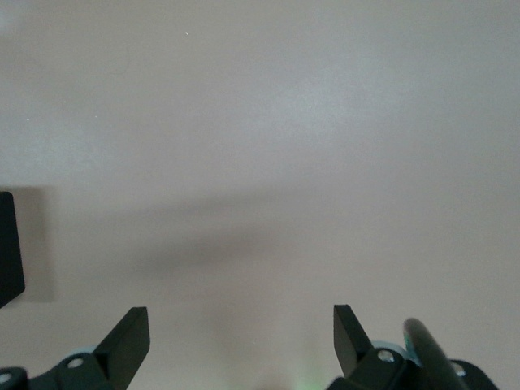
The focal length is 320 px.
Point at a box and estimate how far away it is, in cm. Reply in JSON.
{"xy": [6, 244], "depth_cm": 62.0}
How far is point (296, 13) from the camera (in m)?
0.57
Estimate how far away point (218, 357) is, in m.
0.69
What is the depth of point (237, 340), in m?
0.68
